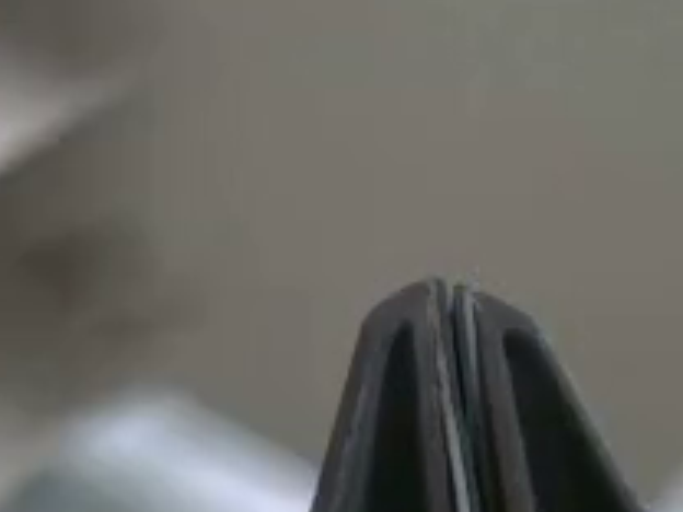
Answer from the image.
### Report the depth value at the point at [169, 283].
approx. 0.692 m

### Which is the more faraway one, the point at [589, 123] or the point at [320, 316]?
the point at [320, 316]

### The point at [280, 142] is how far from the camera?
approx. 0.581 m

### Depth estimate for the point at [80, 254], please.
approx. 0.726 m

